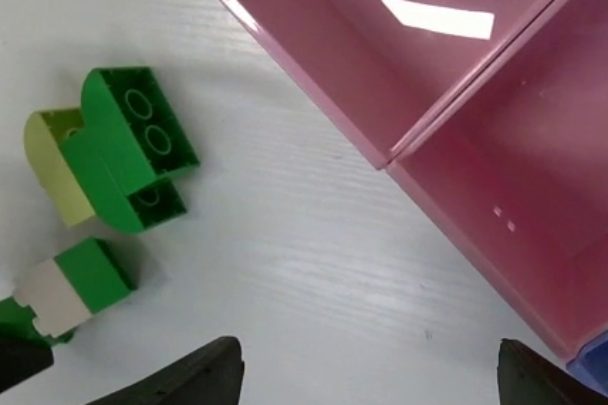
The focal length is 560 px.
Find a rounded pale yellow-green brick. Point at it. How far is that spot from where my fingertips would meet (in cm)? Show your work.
Where the fingertips would meet: pixel (367, 352), depth ~ 14.9 cm
Rounded pale yellow-green brick: pixel (46, 128), depth ~ 23.1 cm
Forward = object depth - fingertip depth = 23.1 - 14.9 = 8.2 cm
Right of the fingertips ~ -13.7 cm
Down from the fingertips ~ -8.2 cm
Distance = sqrt(forward**2 + right**2 + down**2) = sqrt(8.2**2 + (-13.7)**2 + (-8.2)**2) = 17.9 cm
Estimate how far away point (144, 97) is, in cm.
23.4
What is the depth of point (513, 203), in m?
0.206
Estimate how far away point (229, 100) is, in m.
0.236
